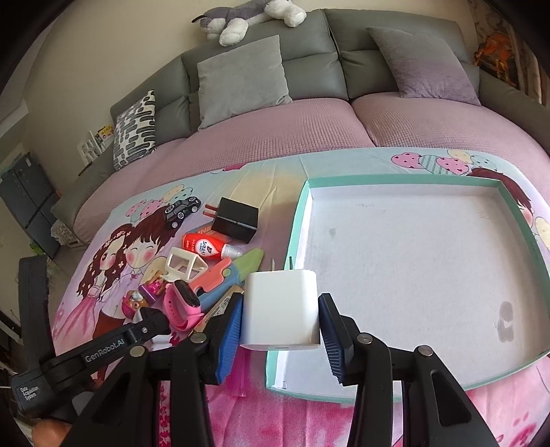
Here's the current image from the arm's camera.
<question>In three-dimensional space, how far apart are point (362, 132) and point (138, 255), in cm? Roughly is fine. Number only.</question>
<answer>56</answer>
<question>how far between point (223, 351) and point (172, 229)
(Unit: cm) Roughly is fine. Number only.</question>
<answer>30</answer>
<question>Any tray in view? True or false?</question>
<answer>True.</answer>
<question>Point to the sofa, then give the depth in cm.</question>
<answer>(309, 62), 66 centimetres</answer>
